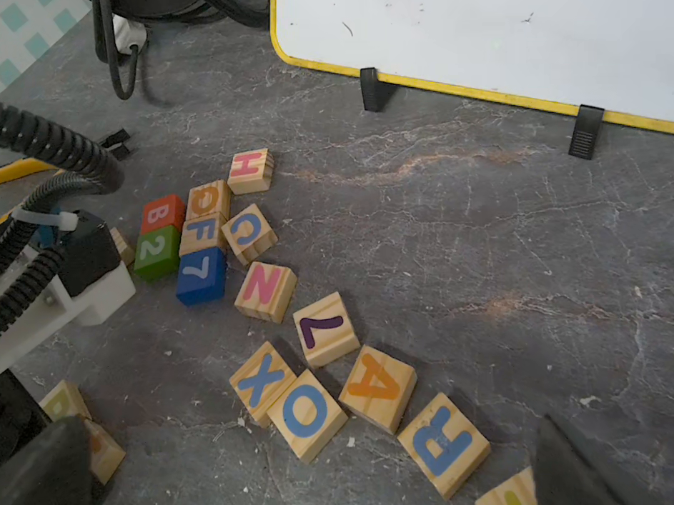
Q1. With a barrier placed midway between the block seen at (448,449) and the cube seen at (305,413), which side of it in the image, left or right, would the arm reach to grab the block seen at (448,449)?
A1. Right.

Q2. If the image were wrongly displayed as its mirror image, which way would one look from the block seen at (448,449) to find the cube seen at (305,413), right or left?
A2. Right.

